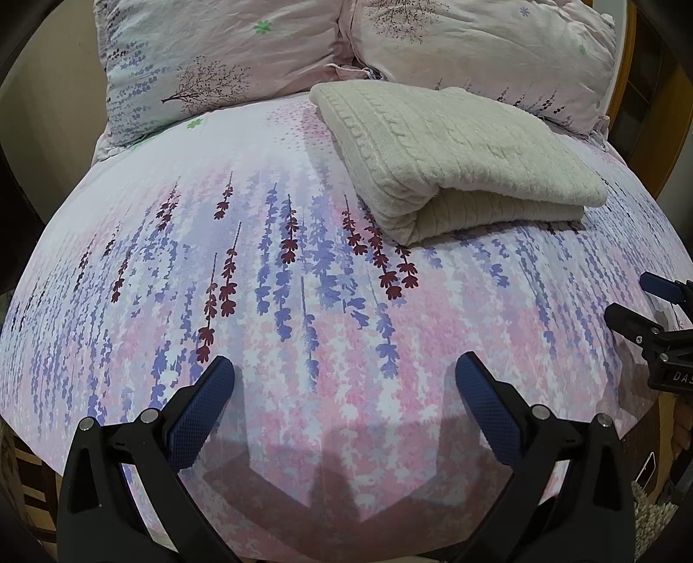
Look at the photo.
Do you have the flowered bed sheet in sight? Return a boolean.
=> true
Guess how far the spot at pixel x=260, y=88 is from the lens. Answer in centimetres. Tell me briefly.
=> The camera is 28.7 cm from the spot at pixel x=260, y=88.
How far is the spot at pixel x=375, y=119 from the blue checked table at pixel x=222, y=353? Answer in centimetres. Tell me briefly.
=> No blue checked table in view, so I can't say.
